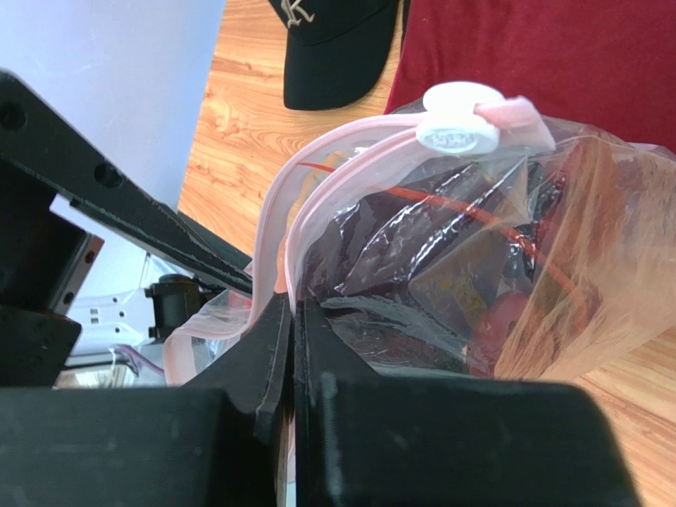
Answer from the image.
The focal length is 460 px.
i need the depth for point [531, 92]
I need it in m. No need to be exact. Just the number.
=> 0.36
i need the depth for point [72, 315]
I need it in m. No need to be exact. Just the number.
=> 0.46
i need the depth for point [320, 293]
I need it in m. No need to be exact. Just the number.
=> 0.15
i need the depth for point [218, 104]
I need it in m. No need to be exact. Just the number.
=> 0.71
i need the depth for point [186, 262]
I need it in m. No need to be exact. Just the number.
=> 0.16
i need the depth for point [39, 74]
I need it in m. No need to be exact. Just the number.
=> 0.62
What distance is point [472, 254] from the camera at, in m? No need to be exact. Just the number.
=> 0.16
